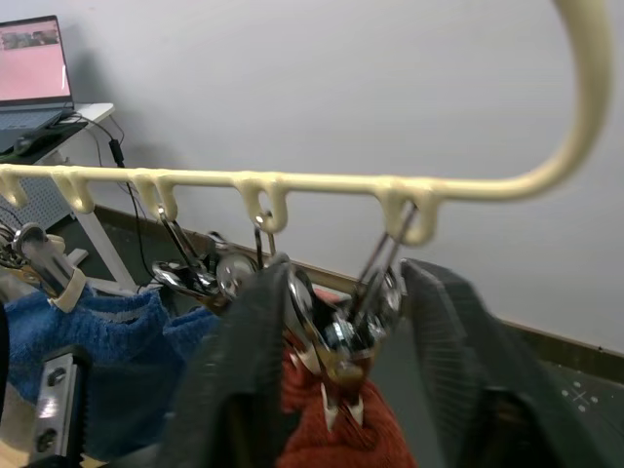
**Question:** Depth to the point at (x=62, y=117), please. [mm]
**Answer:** 956 mm.

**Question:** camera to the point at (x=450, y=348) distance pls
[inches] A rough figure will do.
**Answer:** 3 in.

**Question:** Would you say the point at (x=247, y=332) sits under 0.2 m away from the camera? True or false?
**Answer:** True.

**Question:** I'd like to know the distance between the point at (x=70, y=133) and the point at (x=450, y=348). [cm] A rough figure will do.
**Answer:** 106 cm.

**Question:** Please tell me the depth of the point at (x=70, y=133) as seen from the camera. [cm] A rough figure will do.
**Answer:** 90 cm.

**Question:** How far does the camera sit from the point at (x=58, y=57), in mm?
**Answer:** 939 mm.

